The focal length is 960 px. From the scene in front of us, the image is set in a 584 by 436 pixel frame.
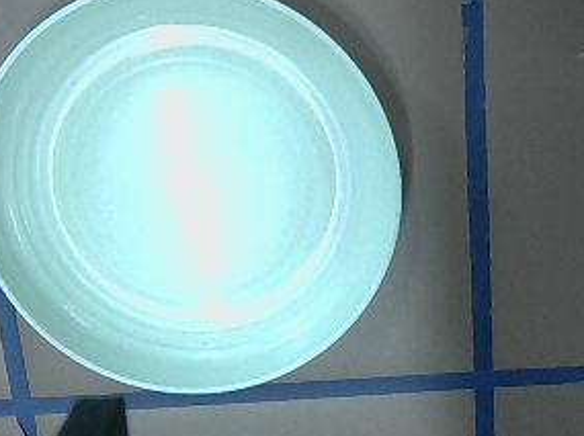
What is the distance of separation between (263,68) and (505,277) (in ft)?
0.516

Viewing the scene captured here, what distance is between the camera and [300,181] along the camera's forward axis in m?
0.453

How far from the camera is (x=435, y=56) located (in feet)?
1.437

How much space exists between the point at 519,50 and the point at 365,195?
9.8 centimetres

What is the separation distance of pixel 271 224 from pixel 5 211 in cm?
12.5

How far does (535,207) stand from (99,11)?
22.2cm

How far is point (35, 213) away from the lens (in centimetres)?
46.2

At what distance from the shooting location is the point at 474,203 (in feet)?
1.507

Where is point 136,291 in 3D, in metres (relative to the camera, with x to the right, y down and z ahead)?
(-0.076, 0.036, 0.475)

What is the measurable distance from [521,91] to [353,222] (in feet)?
0.327

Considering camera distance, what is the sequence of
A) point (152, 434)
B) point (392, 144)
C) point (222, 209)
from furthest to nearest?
point (152, 434), point (222, 209), point (392, 144)

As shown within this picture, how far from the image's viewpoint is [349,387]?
1.623 ft

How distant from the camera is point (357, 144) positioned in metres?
0.439

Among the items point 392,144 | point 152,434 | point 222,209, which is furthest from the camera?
point 152,434

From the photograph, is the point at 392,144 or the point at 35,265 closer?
the point at 392,144

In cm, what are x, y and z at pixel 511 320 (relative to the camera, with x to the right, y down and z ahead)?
(11.0, 5.1, 47.7)

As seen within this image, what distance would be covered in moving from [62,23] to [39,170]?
0.074m

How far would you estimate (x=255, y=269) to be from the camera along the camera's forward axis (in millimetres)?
468

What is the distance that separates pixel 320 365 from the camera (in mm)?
492

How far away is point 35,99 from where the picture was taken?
0.441m

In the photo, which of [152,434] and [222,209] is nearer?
[222,209]

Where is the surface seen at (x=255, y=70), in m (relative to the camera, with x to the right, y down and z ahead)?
(-0.017, -0.067, 0.436)

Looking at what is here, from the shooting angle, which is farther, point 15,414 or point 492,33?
point 15,414
